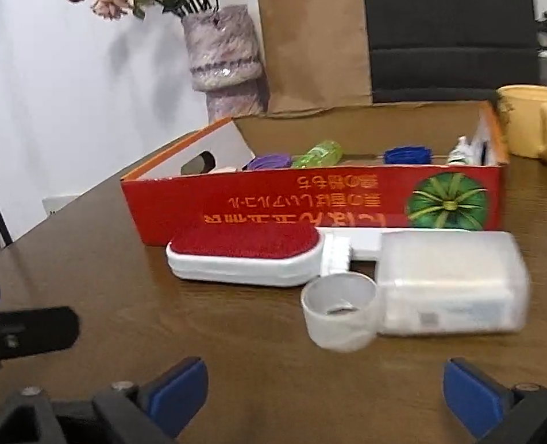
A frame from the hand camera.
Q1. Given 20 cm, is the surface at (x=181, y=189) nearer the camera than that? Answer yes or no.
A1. no

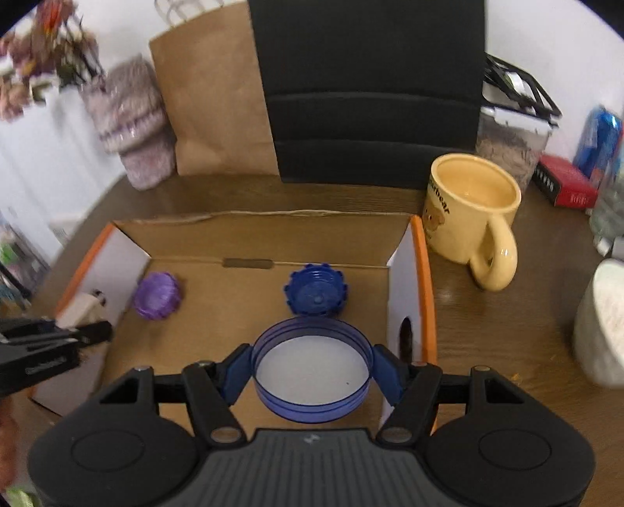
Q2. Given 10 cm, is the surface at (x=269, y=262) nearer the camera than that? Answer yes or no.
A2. no

